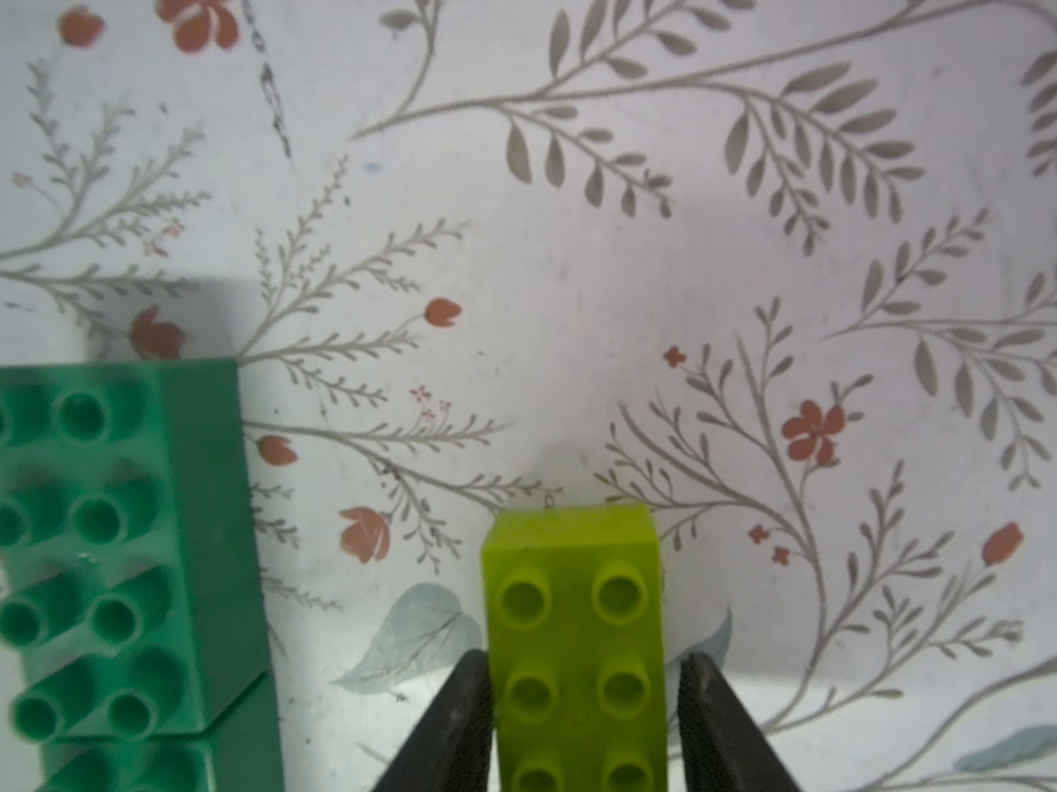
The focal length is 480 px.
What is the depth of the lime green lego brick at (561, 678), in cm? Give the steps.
Actual span ≈ 3.0 cm
Endpoints: (492, 681), (663, 674)
Span in pixels = √((663 − 492)² + (681 − 674)²) = 171 px
Distance from the camera = focal length × actual span ÷ span in pixels = 480 × 3.0 ÷ 171 = 8.4 cm
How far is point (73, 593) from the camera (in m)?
0.09
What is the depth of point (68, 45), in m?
0.09
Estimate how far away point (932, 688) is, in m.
0.11
